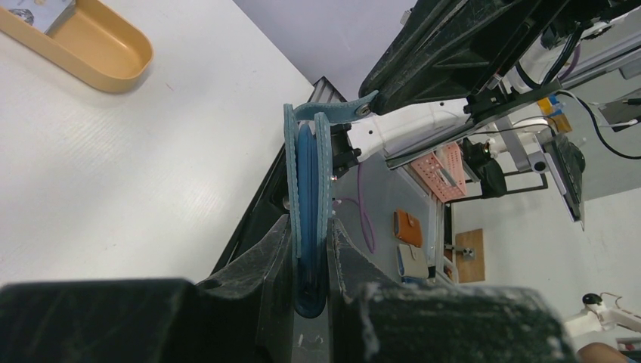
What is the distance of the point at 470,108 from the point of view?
50.0 centimetres

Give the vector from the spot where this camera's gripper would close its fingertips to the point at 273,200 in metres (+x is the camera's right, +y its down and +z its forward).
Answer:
(-0.087, 0.011, 0.435)

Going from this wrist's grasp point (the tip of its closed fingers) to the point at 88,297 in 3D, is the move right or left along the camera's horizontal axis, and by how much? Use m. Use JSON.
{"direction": "left", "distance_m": 0.019}

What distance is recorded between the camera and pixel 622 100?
589 millimetres

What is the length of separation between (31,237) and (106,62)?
25.7cm

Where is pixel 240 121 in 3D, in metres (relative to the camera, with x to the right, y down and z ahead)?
(-0.154, -0.116, 0.598)

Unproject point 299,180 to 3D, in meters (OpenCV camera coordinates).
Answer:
(-0.009, -0.002, 0.117)

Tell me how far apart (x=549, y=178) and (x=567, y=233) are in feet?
1.505

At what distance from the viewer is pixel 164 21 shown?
0.554m

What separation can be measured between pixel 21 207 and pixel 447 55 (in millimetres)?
432

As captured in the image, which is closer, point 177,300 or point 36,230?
point 177,300

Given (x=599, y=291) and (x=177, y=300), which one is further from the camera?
(x=599, y=291)

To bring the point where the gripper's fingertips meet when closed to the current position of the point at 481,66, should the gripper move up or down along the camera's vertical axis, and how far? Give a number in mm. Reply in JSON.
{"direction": "up", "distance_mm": 87}

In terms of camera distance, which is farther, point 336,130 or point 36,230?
point 336,130

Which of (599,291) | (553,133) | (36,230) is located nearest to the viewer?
(36,230)

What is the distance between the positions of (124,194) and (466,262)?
2.670 metres

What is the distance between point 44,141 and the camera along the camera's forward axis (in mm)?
377

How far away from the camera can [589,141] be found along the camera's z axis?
241.9 centimetres

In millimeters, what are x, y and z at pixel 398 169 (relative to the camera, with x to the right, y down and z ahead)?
(215, -45, 957)

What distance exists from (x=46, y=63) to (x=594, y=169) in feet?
9.666

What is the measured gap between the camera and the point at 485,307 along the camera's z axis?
32mm

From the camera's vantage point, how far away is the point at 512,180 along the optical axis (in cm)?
255.1

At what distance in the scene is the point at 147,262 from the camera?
1.348 ft

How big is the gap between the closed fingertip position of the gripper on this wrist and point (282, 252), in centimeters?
5.3

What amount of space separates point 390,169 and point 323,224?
818 millimetres

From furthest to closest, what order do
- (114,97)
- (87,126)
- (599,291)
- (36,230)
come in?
(599,291)
(114,97)
(87,126)
(36,230)

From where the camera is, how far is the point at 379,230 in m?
0.785
